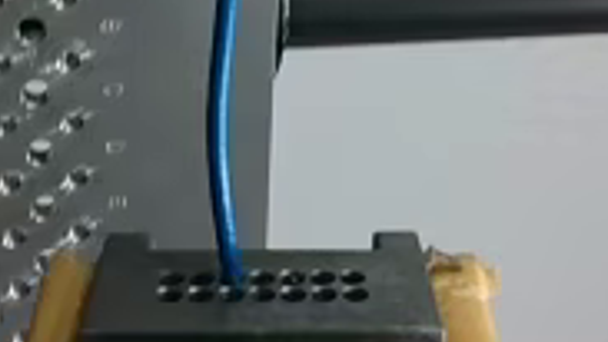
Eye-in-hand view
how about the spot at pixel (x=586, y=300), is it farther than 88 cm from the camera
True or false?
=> False.
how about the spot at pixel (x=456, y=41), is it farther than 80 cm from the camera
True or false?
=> False.
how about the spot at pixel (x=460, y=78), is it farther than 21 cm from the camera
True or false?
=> True.
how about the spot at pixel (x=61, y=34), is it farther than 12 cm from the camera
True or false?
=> True.
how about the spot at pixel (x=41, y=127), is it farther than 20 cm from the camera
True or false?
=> True.
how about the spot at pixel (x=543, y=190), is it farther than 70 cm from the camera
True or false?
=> False.
